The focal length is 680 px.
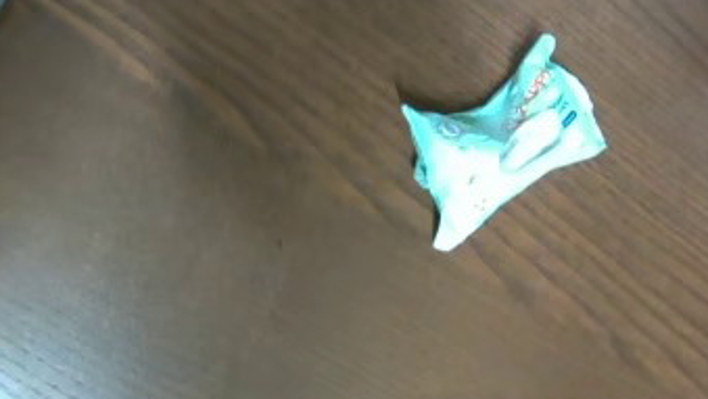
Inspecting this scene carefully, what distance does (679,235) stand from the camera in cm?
45.0

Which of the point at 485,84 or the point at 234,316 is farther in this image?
the point at 485,84

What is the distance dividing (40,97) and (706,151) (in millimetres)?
405

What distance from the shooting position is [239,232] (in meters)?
0.358

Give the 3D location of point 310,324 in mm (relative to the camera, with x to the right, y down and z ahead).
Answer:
(-24, 68, 366)

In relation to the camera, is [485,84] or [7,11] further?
[485,84]

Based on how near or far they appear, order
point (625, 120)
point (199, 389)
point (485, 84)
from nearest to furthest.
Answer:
point (199, 389)
point (485, 84)
point (625, 120)

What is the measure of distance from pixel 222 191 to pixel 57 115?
0.091 metres

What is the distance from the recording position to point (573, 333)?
41.9 centimetres

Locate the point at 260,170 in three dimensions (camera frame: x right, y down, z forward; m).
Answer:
(-0.051, -0.015, 0.364)

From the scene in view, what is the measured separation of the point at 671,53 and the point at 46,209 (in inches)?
15.33

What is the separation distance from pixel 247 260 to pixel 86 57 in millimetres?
132

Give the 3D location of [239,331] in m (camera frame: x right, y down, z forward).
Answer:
(-0.061, 0.070, 0.353)

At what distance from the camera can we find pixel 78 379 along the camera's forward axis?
12.75 inches

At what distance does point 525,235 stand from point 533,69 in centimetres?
9.5

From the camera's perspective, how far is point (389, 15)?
1.302ft

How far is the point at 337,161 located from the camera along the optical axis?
0.379 meters

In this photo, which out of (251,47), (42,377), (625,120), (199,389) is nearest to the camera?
(42,377)

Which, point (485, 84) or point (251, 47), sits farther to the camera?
point (485, 84)

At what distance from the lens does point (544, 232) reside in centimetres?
41.8

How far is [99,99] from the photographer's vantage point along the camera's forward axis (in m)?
0.340

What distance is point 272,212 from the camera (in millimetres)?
365

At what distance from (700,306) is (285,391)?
10.89 inches
